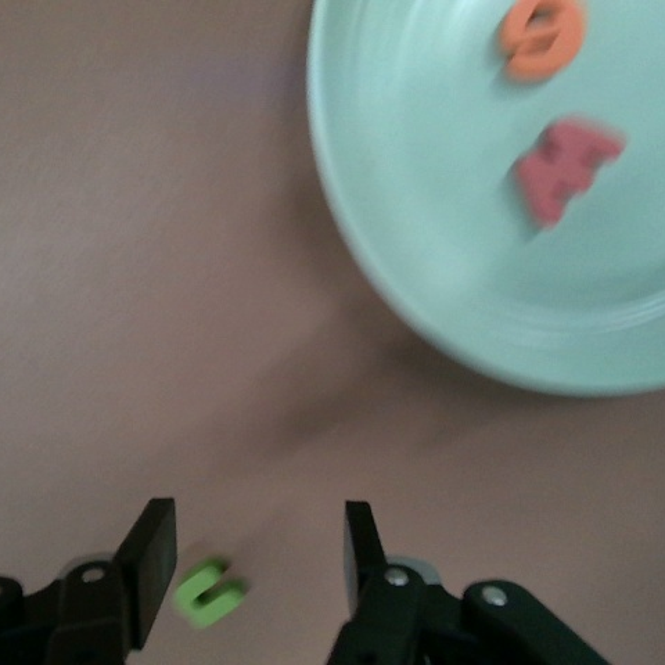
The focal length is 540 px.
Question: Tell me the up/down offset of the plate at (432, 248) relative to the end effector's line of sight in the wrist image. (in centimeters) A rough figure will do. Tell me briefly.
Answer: Approximately 9 cm up.

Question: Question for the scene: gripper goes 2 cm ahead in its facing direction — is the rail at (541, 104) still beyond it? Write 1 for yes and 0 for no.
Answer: This image doesn't seem to have a rail in it.

